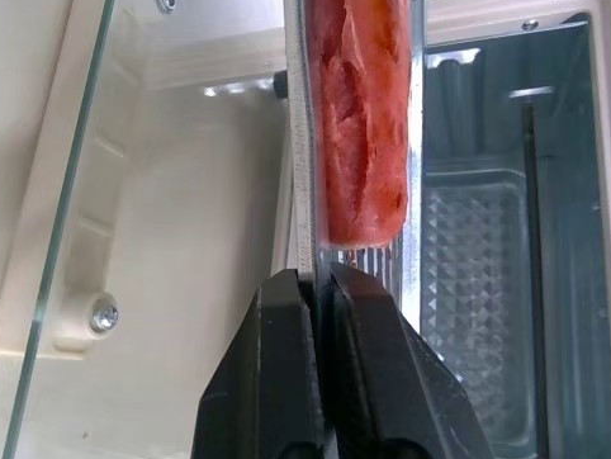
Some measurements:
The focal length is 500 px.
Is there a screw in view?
Yes, there is.

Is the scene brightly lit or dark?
Bright

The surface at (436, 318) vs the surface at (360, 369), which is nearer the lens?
the surface at (360, 369)

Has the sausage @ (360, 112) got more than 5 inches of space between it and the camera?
no

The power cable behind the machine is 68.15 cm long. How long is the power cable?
68.15 cm

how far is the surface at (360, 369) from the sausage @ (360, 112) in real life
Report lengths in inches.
1.7 inches

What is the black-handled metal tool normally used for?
Gripping and lifting food

